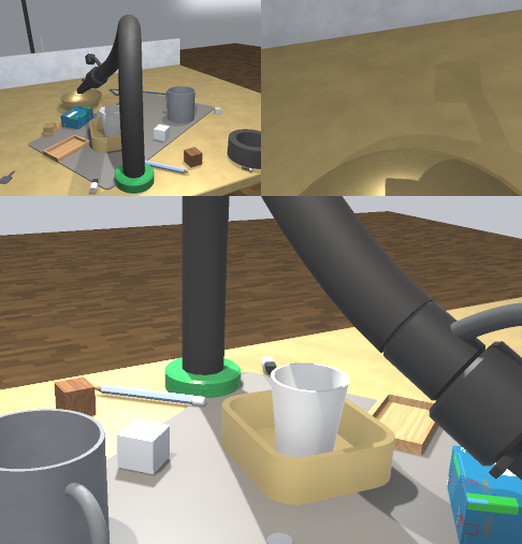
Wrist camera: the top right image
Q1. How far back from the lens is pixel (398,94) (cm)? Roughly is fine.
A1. 35cm.

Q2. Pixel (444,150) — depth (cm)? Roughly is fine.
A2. Roughly 26cm from the viewpoint.

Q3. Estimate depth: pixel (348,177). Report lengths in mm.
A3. That's 206mm.

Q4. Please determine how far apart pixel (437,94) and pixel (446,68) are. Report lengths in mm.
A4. Roughly 61mm in a straight line.

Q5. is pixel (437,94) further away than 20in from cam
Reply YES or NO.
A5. NO

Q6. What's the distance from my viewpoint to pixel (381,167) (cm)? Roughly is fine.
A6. About 21cm from the camera.

